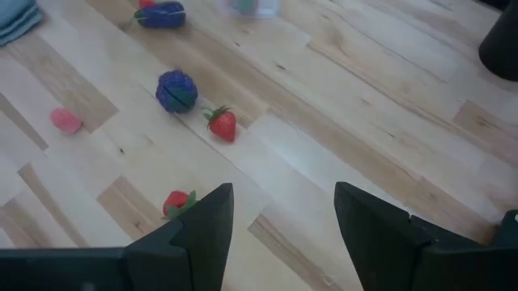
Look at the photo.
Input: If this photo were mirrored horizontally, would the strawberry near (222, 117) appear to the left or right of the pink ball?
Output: left
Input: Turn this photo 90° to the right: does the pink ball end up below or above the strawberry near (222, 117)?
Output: above
